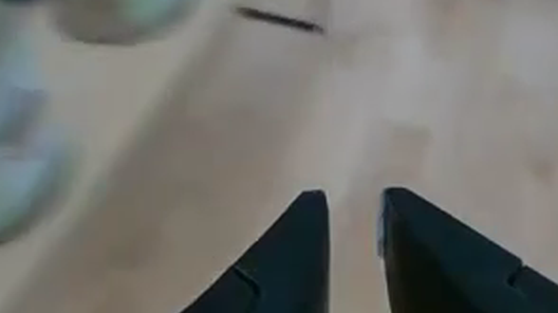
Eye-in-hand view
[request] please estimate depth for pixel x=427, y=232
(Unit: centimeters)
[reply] ~8.7 cm
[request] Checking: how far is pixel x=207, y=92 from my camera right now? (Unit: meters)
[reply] ~0.505 m
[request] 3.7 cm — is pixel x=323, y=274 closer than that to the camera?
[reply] No
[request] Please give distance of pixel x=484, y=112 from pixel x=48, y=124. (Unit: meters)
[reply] ~0.341 m
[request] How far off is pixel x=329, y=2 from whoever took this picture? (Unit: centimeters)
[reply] ~58.8 cm
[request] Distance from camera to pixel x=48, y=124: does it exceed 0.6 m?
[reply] No
